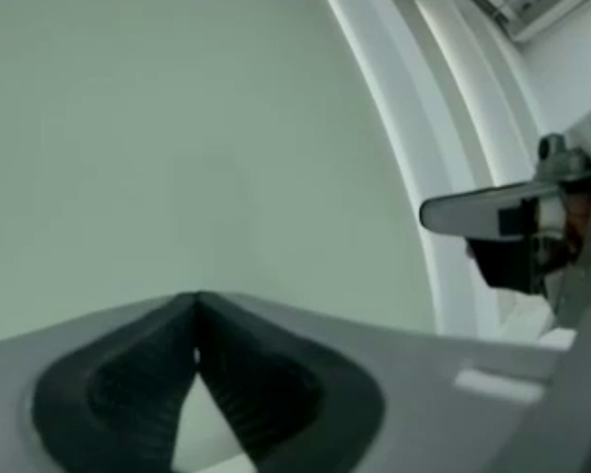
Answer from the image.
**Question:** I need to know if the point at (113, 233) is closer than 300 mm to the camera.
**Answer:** no

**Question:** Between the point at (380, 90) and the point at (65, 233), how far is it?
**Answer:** Straight line: 1310 mm.

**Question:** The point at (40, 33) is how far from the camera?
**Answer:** I'd estimate 419 mm.

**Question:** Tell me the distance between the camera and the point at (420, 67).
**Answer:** The point at (420, 67) sits about 1242 mm away.

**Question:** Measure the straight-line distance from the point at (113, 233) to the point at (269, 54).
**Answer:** 792 mm

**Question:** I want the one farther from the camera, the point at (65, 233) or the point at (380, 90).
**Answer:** The point at (380, 90) is further.

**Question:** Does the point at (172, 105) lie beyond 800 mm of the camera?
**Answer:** no

